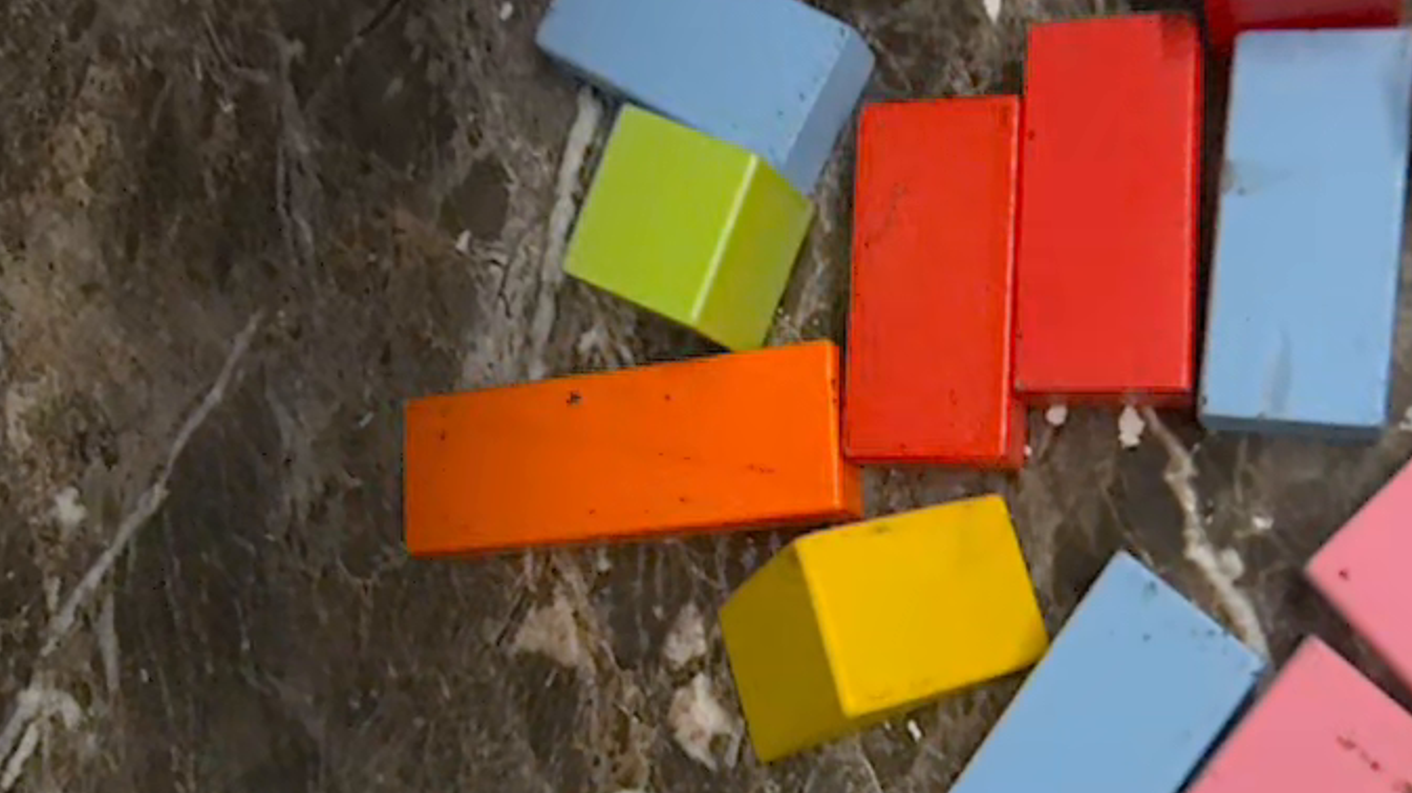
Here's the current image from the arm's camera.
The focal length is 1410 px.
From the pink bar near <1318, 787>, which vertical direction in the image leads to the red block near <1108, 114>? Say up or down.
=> up
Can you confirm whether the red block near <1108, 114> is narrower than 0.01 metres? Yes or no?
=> no
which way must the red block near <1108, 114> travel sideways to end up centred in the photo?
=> left
